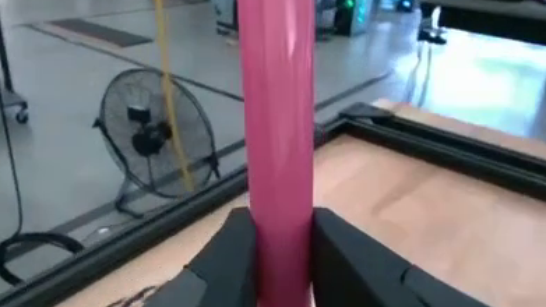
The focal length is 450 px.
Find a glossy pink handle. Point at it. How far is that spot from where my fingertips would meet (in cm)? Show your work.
Where the fingertips would meet: pixel (279, 224), depth ≈ 11.0 cm
Glossy pink handle: pixel (286, 106), depth ≈ 8.8 cm
Ahead = object depth − fingertip depth = 8.8 − 11.0 = -2.2 cm
Right of the fingertips ≈ 0.0 cm
Down from the fingertips ≈ -2.6 cm
Straight-line distance = √(ahead² + right² + down²) = √((-2.2)² + 0.0² + (-2.6)²) = 3.4 cm
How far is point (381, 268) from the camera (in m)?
0.073
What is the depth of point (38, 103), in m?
2.901
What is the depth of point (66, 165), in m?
2.213
